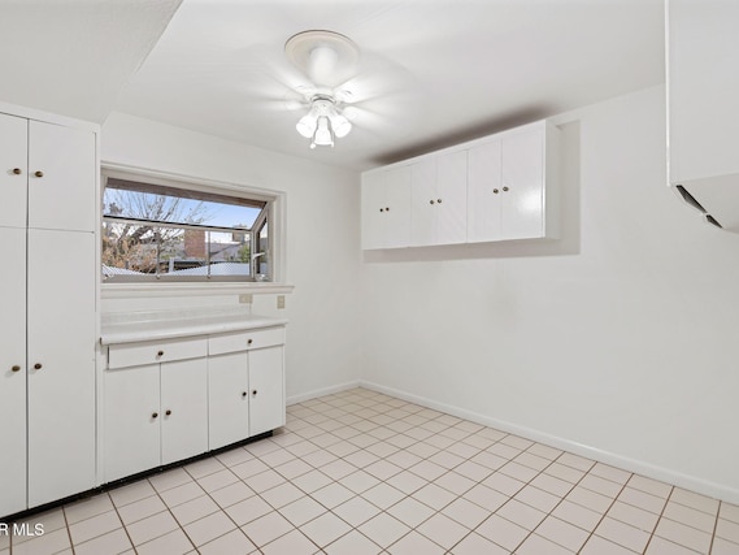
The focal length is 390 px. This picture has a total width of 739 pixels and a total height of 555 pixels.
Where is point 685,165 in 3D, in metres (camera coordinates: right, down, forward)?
(0.79, -0.28, 0.97)

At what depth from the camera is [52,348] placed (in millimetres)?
2005

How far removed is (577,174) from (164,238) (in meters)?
3.17

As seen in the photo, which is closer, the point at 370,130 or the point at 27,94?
the point at 27,94

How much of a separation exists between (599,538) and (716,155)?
1793 millimetres

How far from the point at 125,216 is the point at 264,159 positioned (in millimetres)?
1242

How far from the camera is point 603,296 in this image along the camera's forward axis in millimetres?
2603

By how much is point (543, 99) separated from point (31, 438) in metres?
3.50

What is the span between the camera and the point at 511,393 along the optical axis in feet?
10.1

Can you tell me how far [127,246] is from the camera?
2979 millimetres

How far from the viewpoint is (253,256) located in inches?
146

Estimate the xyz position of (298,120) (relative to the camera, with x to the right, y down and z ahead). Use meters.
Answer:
(-0.53, -1.17, 2.90)

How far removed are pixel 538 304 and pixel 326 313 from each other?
2064 millimetres

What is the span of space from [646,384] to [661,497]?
622 mm

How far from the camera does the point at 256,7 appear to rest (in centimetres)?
166

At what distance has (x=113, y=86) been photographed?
5.71 feet

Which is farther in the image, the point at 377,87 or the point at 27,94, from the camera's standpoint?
the point at 377,87

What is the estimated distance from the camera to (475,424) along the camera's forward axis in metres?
3.28

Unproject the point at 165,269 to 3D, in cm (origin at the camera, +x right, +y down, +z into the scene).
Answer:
(-166, -6, 316)

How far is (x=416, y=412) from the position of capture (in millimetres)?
3567

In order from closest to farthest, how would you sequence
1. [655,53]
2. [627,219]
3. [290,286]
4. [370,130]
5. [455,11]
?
[455,11], [655,53], [627,219], [370,130], [290,286]

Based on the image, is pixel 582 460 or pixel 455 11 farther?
pixel 582 460

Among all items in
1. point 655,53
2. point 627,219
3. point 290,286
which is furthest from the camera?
point 290,286
